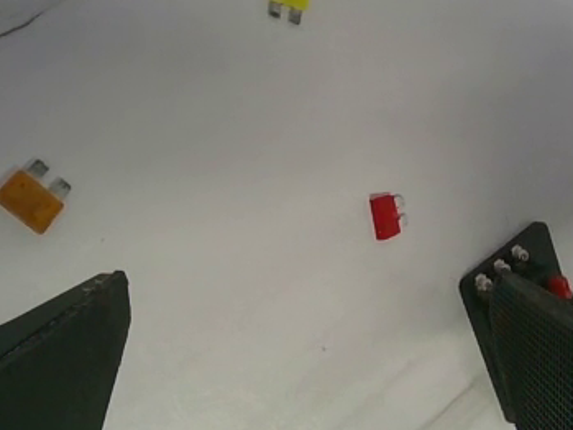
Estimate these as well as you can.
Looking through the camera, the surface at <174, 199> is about 0.237 m away.
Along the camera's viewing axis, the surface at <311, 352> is 0.268 m out.
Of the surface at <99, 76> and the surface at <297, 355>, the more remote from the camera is the surface at <297, 355>.
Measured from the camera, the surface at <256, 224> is 0.254 m away.
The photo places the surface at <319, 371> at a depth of 0.270 m.
